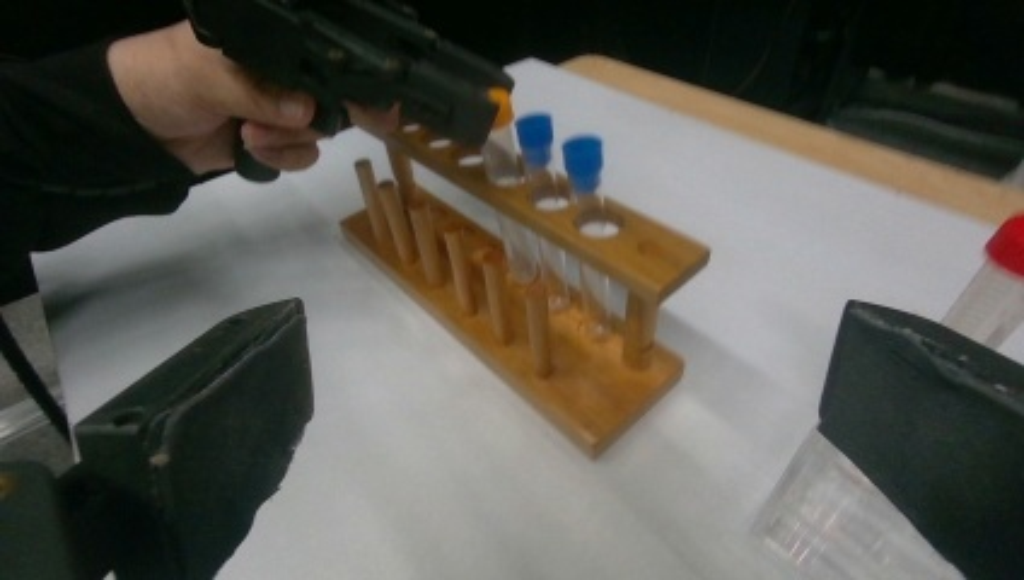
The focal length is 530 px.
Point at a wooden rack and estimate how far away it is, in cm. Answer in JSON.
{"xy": [592, 380], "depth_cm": 25.4}
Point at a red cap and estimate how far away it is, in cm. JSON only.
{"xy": [1003, 247], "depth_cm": 14.8}
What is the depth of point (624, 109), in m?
0.50
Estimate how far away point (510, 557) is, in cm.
21.2
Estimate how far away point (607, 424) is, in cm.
23.6
